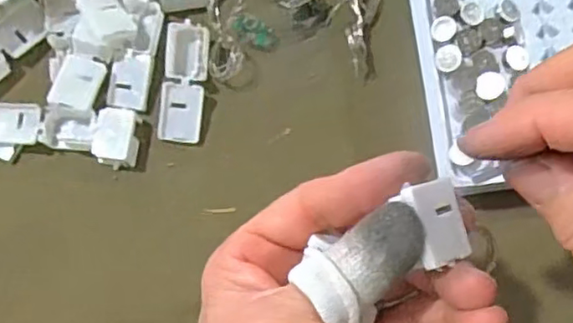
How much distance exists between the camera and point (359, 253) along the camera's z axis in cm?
18.8

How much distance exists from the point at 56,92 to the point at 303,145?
11.8 cm

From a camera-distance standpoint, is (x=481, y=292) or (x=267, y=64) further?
(x=267, y=64)

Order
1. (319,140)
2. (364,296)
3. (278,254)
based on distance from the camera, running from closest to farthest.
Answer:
1. (364,296)
2. (278,254)
3. (319,140)

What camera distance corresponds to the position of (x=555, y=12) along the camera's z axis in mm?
284

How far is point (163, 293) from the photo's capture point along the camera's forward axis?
285mm

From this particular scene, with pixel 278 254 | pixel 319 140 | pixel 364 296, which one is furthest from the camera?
pixel 319 140

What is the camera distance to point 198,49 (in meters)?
0.309

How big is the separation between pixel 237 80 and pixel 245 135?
0.094ft

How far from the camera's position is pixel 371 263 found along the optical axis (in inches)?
7.35

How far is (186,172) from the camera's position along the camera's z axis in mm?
299

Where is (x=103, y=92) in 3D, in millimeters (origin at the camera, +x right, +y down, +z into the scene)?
(-88, -33, 305)

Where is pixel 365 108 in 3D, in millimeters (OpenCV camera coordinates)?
(38, -25, 301)

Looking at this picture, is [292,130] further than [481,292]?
Yes

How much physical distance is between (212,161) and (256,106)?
1.37 inches

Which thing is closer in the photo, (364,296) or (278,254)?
(364,296)

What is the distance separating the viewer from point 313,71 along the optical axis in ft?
1.014

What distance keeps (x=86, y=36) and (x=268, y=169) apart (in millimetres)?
106

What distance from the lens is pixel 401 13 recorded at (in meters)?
0.311

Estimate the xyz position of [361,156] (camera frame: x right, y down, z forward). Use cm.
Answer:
(3.5, -0.2, 29.1)

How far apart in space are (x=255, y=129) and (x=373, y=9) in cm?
8.3

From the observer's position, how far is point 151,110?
30.8 centimetres
